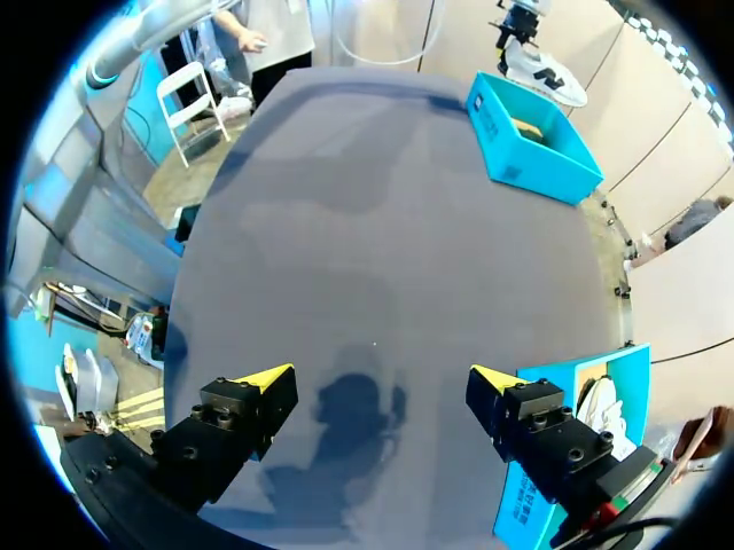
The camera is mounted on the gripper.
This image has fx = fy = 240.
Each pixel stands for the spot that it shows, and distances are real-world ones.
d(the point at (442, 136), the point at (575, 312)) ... 20.5 inches
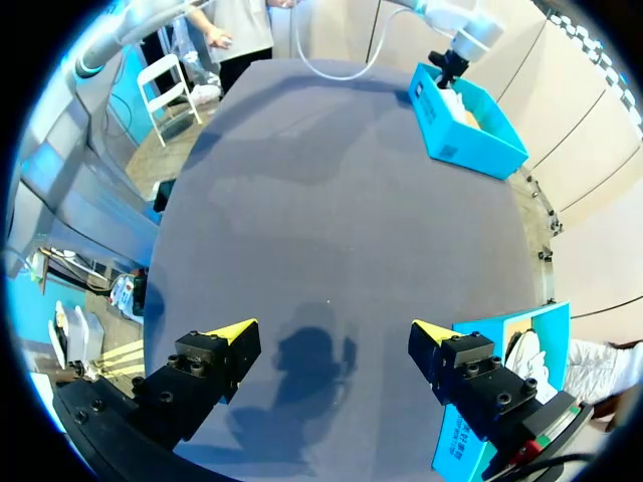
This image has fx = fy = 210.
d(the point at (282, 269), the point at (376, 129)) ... 16.9 inches
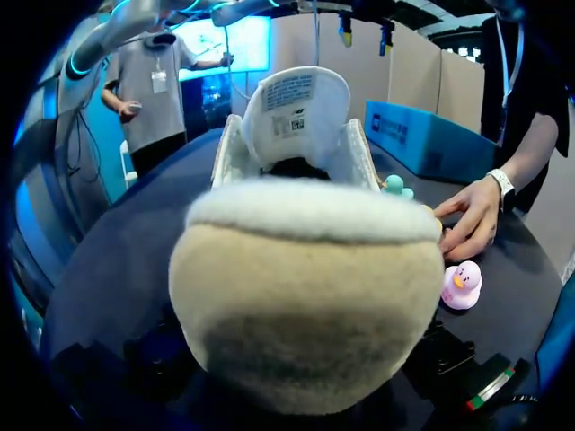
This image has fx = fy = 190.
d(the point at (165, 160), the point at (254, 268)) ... 22.3 inches
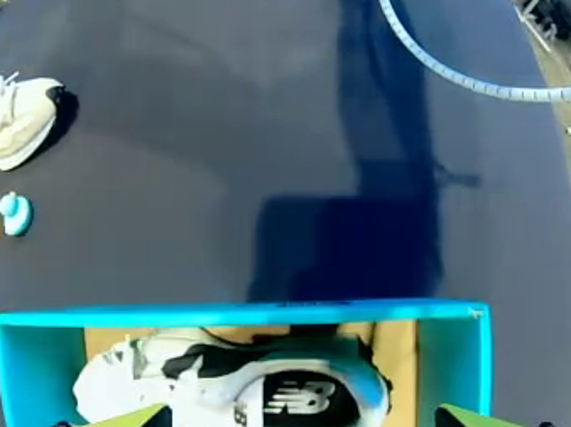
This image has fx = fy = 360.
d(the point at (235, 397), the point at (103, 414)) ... 5.5 inches
